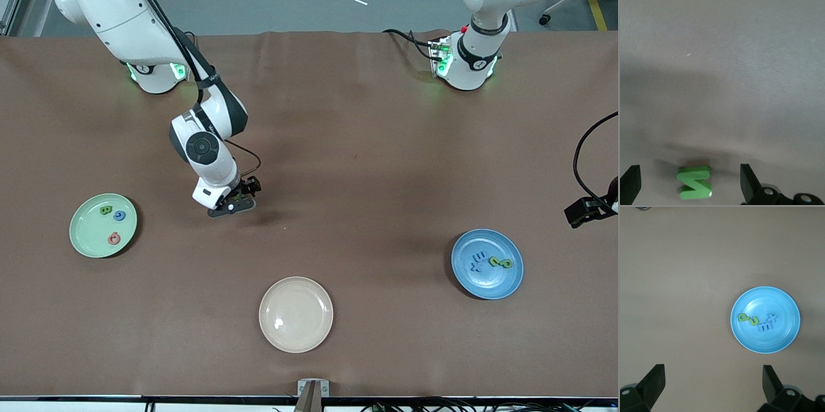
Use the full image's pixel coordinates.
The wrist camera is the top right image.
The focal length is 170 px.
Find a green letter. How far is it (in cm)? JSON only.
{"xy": [695, 182], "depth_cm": 16.0}
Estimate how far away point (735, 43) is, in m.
0.144
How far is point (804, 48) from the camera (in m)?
0.143
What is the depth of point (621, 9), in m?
0.142
